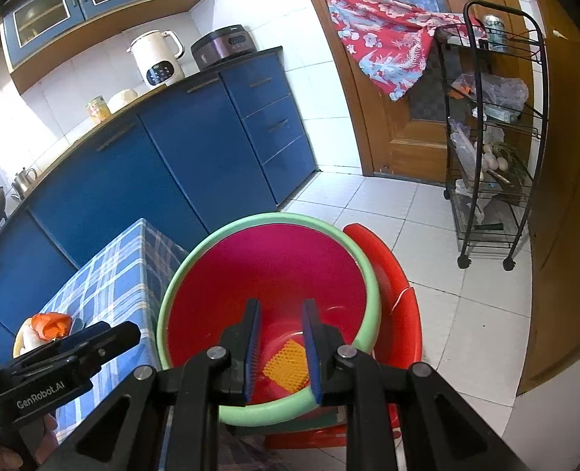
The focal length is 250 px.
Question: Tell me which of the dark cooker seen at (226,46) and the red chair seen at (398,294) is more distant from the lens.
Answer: the dark cooker

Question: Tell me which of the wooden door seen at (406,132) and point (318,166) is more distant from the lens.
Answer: point (318,166)

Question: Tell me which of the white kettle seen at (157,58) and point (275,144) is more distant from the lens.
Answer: point (275,144)

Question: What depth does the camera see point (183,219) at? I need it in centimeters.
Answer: 84.6 cm

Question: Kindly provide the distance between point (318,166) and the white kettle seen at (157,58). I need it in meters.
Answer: 1.060 m

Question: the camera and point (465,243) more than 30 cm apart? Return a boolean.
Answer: true

